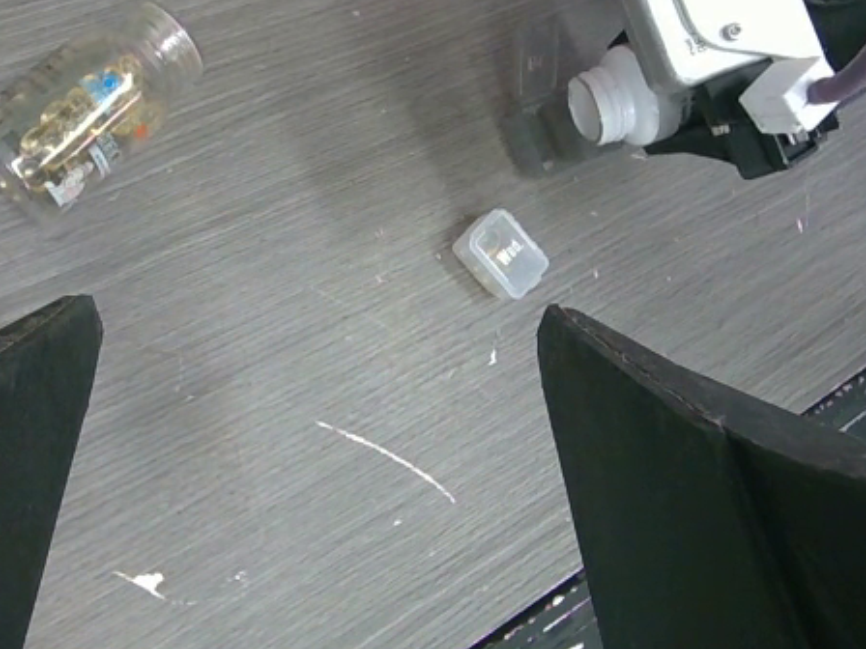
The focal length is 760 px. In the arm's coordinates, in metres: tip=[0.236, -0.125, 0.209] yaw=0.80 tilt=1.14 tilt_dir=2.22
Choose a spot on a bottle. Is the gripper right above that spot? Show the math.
Bottle: pixel (70, 120)
Spot straight below the gripper: (179, 364)
Offset right in the image ≈ -0.053 m
Offset up in the image ≈ 0.086 m
Image right, in the arm's axes = (cos(yaw), sin(yaw)) = (cos(0.80), sin(0.80)) = (0.697, 0.717)
Image up, in the arm's axes = (-sin(yaw), cos(yaw)) = (-0.717, 0.697)
Move = offset right × image right + offset up × image up = -0.053 × (0.697, 0.717) + 0.086 × (-0.717, 0.697) = (-0.099, 0.022) m
Goal = tip + move = (0.236, -0.125) + (-0.099, 0.022) = (0.137, -0.103) m
Distance to move = √((-0.099)² + 0.022²) = 0.101 m
Lined up (within 0.02 m)? 0.101 ≥ 0.02, so no
